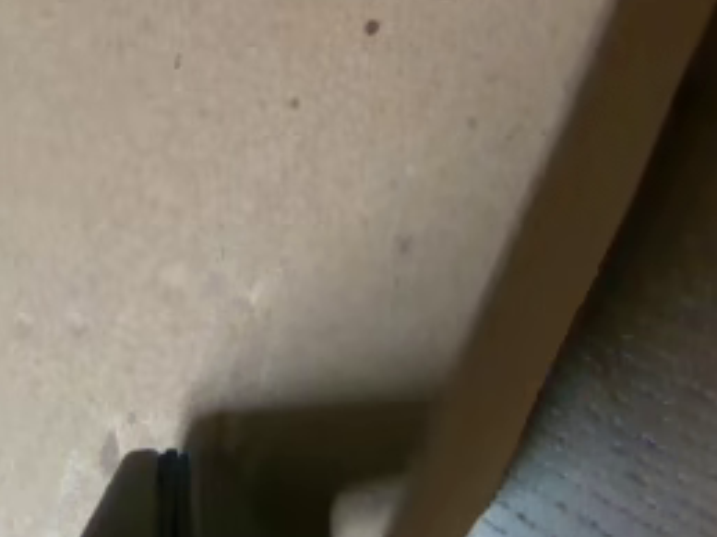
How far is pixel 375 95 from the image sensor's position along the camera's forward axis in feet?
0.281

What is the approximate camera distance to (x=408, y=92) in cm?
8.5

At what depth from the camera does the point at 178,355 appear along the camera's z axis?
93 millimetres

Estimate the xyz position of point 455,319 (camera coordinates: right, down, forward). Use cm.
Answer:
(0.8, 0.4, 8.5)

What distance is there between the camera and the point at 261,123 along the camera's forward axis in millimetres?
89

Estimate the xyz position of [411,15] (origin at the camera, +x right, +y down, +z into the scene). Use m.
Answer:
(0.005, -0.024, 0.084)

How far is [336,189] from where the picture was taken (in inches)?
3.43

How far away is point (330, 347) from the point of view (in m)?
0.088

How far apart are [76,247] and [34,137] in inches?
0.55

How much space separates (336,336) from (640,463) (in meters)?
0.111

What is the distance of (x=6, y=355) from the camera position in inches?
3.96

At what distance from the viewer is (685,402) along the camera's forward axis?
0.584 ft

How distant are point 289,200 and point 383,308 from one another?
1.4 centimetres

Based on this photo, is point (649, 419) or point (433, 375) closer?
point (433, 375)

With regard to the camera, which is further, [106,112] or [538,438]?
[538,438]

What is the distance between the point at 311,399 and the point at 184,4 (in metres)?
0.042

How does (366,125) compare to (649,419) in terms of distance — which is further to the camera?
(649,419)

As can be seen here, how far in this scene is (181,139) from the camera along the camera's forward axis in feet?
0.301

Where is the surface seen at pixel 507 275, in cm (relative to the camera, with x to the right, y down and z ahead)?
(1.3, 0.0, 8.6)

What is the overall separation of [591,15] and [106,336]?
57mm

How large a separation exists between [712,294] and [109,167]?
0.121m
